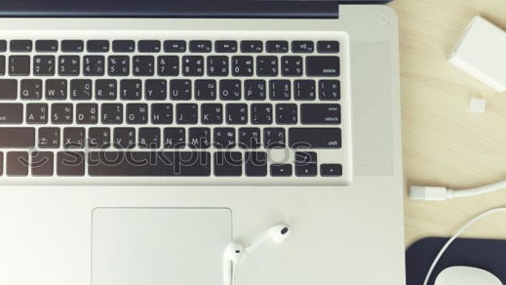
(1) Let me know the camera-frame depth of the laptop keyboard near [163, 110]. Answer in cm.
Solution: 57.8 cm
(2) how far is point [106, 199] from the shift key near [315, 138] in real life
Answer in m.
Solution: 0.165 m
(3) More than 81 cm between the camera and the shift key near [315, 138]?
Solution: no
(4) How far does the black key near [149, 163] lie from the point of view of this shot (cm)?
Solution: 57.3 cm
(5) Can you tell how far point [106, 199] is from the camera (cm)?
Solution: 57.1 cm
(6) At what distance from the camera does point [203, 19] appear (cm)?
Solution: 58.7 cm
